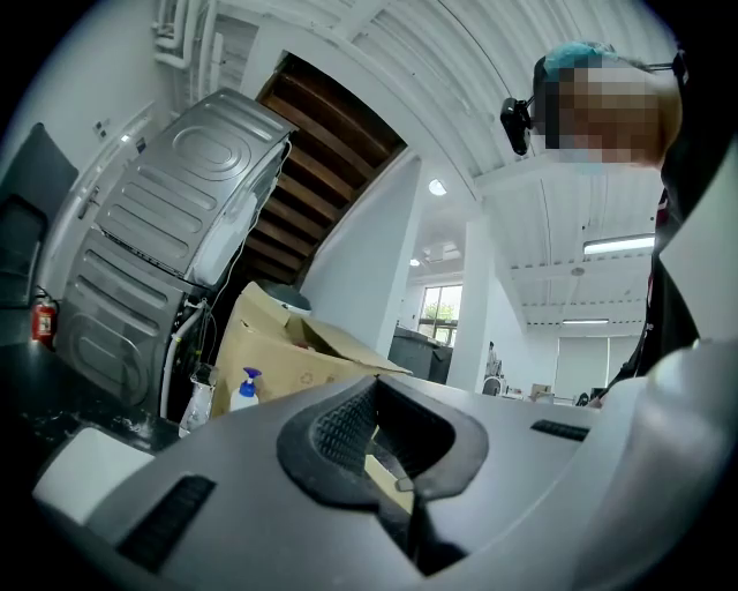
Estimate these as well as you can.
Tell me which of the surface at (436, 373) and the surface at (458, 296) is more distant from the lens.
the surface at (458, 296)
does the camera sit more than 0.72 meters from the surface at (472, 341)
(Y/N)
Y
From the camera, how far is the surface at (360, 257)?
roughly 1.34 meters
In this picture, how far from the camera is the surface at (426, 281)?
roughly 3.57 meters
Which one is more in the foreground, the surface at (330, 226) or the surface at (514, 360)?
the surface at (330, 226)
